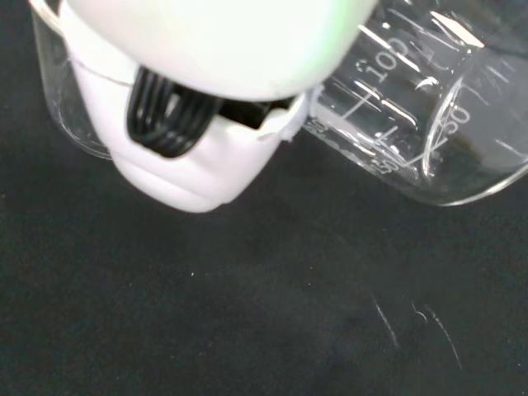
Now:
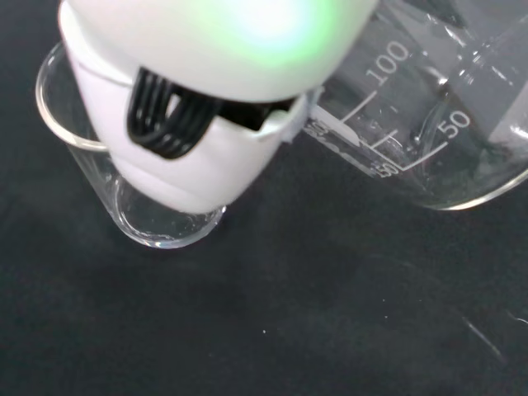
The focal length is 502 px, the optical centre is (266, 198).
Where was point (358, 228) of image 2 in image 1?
[306, 192]
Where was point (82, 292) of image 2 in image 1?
out of view
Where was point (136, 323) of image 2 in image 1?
[52, 233]
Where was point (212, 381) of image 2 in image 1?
[126, 312]
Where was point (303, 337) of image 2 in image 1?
[228, 287]
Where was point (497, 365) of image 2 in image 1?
[390, 348]
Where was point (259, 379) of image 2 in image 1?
[176, 319]
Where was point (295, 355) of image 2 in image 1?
[217, 303]
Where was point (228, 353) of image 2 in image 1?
[149, 287]
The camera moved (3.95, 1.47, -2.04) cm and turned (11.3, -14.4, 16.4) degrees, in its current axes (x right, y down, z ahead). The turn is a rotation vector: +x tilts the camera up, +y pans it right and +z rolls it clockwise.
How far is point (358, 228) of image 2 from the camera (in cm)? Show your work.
Match in image 1: (306, 192)
Lens distortion: small
Without the rotation = (306, 192) rotated by (-11.3, 14.4, -16.4) degrees = (450, 263)
Disparity in x = 450 − 358 = 92 px
Pixels from centre = 450 − 266 = 184 px
Depth = (focal length × move right − pixels from centre × move ahead) ÷ disparity = (502 × 3.95 − 184 × (-2.04)) ÷ 92 = (1982.9 − (-375.36)) ÷ 92 = 2358.26 ÷ 92 = 25.6 cm
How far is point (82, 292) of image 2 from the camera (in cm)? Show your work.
Match in image 1: out of view, so can't triangulate
Depth ≈ 24.5 cm
